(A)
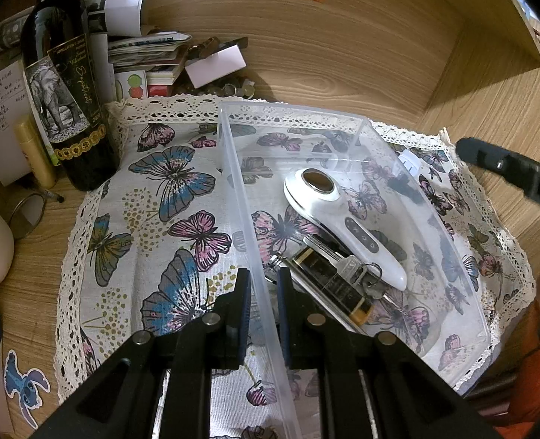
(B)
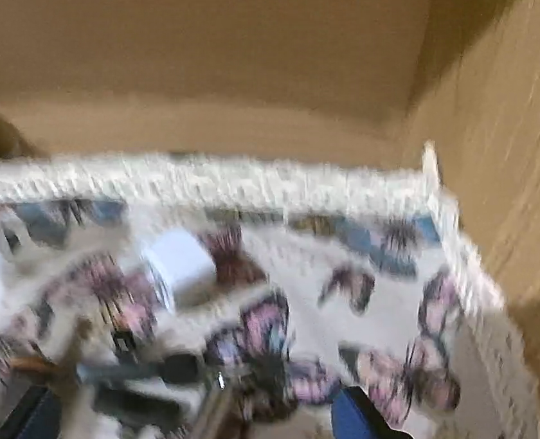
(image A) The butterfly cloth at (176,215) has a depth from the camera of 190 millimeters.
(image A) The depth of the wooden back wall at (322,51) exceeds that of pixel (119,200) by 109 millimeters.
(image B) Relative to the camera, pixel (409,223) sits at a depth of 293 millimeters.
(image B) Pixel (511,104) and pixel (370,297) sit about 156 millimeters from each other.
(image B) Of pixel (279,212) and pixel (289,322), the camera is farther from pixel (279,212).
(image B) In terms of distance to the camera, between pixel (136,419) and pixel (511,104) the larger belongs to pixel (511,104).
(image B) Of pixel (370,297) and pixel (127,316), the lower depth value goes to pixel (127,316).
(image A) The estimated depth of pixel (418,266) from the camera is 210 millimeters.
